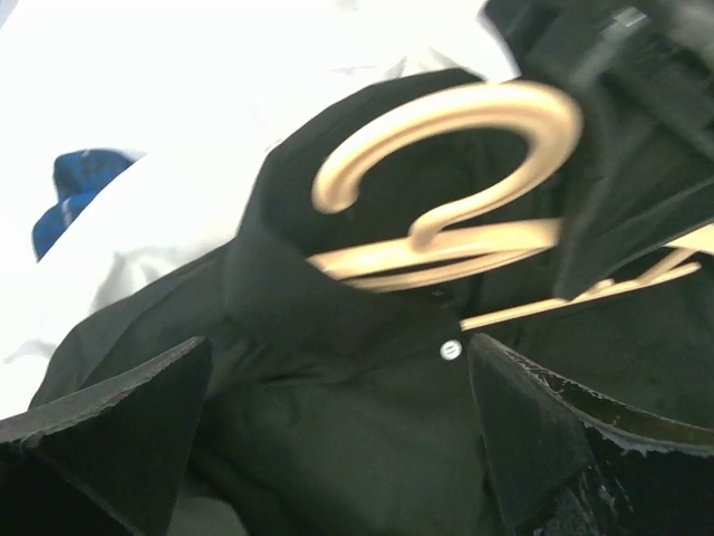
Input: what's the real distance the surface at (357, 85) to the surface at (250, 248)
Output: Around 15.2cm.
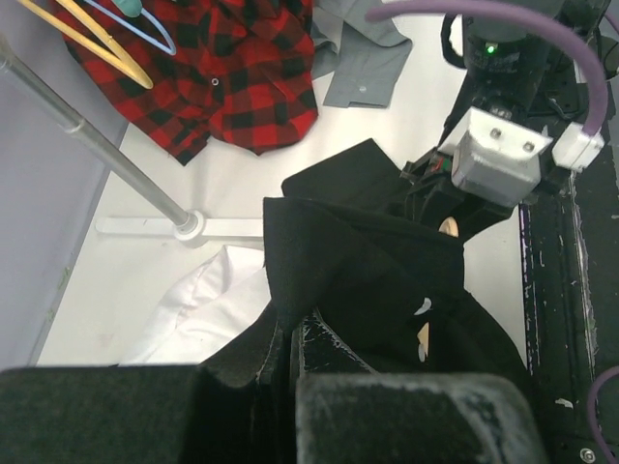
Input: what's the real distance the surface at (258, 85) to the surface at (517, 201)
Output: Around 53.2cm.
